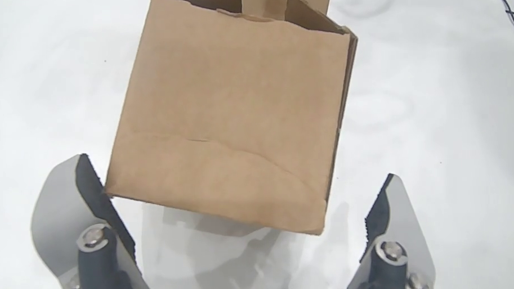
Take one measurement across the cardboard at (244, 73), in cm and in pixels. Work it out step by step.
Physical span ≈ 8.6 cm
Edge pixels: (137, 52), (345, 94)
Apparent span = sqrt((345 - 137)^2 + (94 - 52)^2) = 212 px
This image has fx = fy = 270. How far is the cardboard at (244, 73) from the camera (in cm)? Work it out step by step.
Depth = focal length * physical span / apparent span = 270 * 8.6 / 212 = 11.0 cm
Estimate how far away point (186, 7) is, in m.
0.11
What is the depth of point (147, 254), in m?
0.16
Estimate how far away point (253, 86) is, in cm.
10.6
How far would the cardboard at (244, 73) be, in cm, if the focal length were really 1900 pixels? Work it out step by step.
Depth = focal length * physical span / apparent span = 1900 * 8.6 / 212 = 77.1 cm
